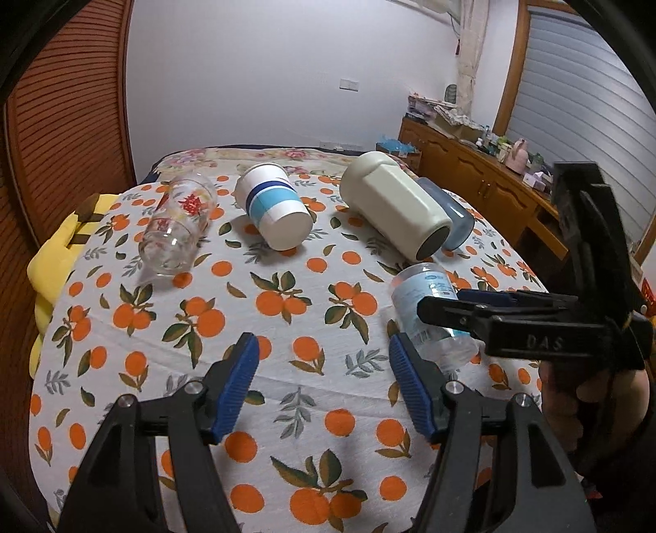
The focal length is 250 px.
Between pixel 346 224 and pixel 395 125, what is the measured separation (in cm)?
231.2

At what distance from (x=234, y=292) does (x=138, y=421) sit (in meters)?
0.165

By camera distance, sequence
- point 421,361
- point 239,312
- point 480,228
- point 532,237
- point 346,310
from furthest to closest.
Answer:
1. point 532,237
2. point 480,228
3. point 346,310
4. point 239,312
5. point 421,361

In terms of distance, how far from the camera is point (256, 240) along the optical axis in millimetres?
270

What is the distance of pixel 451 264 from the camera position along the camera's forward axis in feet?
0.993

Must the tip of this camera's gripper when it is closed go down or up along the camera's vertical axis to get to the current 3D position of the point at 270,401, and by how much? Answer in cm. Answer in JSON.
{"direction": "down", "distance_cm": 5.3}

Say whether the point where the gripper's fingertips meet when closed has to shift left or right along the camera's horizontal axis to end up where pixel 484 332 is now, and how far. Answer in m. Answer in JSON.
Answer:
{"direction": "right", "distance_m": 0.084}

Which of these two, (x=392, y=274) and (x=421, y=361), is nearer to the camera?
(x=421, y=361)

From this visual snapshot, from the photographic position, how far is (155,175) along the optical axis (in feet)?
2.901

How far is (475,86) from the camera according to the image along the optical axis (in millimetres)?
1489

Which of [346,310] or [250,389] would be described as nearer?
[250,389]

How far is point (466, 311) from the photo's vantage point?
0.446 feet

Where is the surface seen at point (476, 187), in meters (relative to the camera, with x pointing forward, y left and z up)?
(1.394, -0.996, 0.561)

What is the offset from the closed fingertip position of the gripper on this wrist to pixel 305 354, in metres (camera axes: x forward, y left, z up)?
(0.054, 0.016, -0.028)

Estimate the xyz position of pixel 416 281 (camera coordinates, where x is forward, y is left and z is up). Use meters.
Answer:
(0.189, -0.071, -0.007)

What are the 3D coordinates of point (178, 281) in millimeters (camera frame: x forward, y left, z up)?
(210, 140, -9)

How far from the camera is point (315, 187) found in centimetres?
38.7

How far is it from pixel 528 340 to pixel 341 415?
0.416 feet

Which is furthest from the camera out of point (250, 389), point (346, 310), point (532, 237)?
point (532, 237)

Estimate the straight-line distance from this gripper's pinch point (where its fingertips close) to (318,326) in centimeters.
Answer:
7.6

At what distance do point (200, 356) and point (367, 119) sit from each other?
2394 millimetres

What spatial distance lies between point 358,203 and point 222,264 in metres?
0.176

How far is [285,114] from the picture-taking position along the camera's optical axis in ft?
5.908

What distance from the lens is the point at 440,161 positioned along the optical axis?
1665 mm

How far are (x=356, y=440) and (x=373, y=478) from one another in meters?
0.031

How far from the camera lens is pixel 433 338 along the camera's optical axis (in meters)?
0.160

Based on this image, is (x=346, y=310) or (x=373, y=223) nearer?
(x=346, y=310)
